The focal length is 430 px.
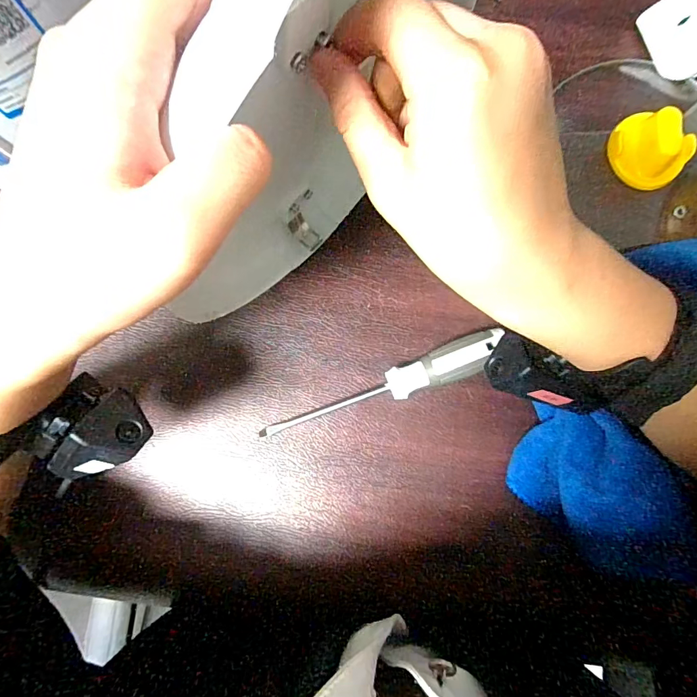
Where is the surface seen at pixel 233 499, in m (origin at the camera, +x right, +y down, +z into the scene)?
(-0.085, 0.111, 0.307)

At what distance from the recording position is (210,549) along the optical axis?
1.004 ft

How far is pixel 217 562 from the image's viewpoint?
305mm

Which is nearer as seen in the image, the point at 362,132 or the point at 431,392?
the point at 362,132

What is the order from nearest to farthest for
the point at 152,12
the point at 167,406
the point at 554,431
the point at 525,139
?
1. the point at 152,12
2. the point at 525,139
3. the point at 554,431
4. the point at 167,406

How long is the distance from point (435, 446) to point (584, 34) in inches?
13.60

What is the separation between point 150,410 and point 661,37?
47.8cm

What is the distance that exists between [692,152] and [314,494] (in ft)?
1.189

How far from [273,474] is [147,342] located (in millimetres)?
133

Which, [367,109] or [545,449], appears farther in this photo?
[545,449]

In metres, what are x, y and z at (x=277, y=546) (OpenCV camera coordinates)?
(-0.052, 0.145, 0.304)

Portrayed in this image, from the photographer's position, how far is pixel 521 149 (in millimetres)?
146

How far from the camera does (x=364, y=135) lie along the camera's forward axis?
0.534 ft

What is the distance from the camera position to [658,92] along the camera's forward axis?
0.342 metres

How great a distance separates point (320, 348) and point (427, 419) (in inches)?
3.76

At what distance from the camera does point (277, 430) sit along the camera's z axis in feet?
1.013

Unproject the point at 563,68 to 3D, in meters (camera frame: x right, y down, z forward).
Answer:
(0.172, -0.224, 0.351)

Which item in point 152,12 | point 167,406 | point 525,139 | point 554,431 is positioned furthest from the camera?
point 167,406

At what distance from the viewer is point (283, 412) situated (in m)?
0.314

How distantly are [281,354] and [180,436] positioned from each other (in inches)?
3.77

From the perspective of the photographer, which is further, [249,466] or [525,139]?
[249,466]

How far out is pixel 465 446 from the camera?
0.309 m

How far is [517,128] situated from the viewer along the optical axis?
0.463ft
